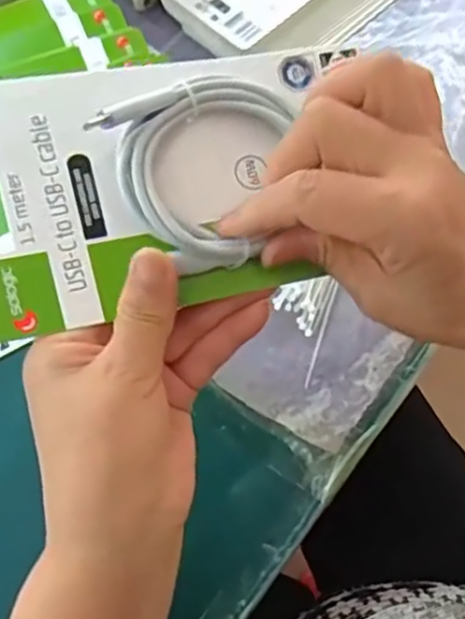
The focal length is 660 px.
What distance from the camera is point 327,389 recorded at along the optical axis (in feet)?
1.41

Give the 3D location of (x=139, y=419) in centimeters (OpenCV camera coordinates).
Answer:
(-3.4, 4.2, 24.9)

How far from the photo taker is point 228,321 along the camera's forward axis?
0.29 m

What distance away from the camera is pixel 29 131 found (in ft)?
0.91

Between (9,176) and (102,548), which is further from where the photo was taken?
(9,176)

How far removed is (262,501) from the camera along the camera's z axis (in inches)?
16.02

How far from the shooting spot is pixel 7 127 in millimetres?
276

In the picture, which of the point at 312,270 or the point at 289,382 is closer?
the point at 312,270

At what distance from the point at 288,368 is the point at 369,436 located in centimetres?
7.0

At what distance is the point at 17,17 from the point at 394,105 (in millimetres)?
371

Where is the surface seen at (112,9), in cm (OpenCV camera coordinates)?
(-8.3, -21.2, 49.8)

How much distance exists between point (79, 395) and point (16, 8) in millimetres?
384

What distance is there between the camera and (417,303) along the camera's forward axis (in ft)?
0.83

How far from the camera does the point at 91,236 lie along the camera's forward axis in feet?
0.91

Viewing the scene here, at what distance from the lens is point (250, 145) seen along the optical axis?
288 mm

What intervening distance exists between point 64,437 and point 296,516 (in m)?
0.20

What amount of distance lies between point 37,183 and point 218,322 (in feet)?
0.30

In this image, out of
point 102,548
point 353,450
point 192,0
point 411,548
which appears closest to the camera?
point 102,548

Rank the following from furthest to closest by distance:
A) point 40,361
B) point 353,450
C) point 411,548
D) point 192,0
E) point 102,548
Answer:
point 411,548 > point 192,0 > point 353,450 > point 40,361 > point 102,548

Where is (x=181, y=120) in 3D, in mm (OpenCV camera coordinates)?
(-20, -78, 282)

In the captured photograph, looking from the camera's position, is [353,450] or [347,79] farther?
[353,450]

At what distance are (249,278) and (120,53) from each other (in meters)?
0.27

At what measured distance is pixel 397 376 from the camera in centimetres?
43.3
